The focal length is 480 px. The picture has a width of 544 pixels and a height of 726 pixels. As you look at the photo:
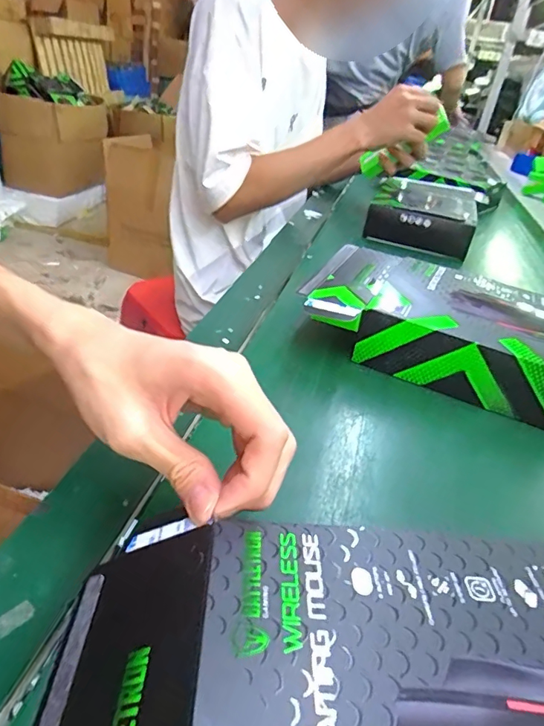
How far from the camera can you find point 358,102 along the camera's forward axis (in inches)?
70.26

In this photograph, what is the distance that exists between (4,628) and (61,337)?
13.2cm

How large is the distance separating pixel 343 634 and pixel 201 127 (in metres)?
0.731

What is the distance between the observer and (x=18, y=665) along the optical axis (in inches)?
7.80

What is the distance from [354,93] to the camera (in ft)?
5.650

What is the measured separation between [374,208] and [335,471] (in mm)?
529

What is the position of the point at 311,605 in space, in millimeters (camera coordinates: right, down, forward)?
(14, 88, 175)

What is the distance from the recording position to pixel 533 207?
118.0cm

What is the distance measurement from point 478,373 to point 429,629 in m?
0.253

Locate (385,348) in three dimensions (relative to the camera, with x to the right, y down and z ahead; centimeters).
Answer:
(9.6, -1.2, 40.9)

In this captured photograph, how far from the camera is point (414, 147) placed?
30.76 inches

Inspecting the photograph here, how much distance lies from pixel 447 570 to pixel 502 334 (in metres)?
0.252

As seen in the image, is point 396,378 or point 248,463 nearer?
point 248,463

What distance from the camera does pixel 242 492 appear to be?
206 millimetres

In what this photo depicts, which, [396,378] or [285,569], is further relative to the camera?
[396,378]

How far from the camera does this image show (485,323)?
1.324ft

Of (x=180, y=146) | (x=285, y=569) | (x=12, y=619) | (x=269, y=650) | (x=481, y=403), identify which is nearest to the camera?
(x=269, y=650)

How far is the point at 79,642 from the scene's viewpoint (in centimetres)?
19.3

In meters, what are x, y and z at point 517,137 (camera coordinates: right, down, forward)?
(0.963, -0.881, 1.897)

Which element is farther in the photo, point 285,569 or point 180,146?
point 180,146

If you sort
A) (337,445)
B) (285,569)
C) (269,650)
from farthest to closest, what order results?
(337,445)
(285,569)
(269,650)

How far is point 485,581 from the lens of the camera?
0.191 meters

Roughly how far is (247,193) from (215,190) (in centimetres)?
7.8
